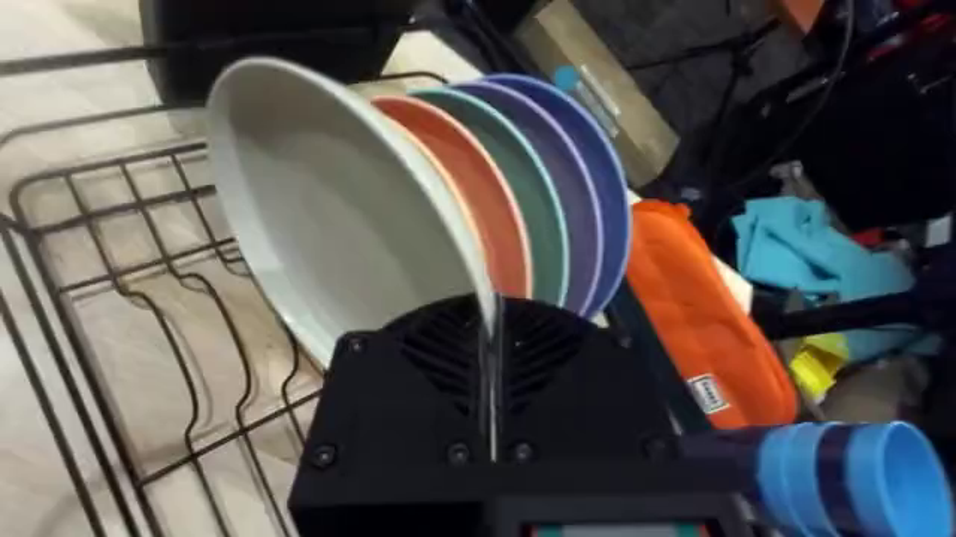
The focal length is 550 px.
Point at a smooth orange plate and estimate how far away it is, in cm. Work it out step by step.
Location: (459, 154)
Opposite edges: (411, 99), (533, 282)
Apparent size = √((533 - 411)² + (282 - 99)²) = 220 px
Physical size ≈ 11.1 cm
Depth = focal length × physical size / apparent size = 550 × 11.1 / 220 = 27.8 cm
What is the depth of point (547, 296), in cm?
29.1
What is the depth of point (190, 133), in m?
0.357
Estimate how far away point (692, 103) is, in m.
2.236
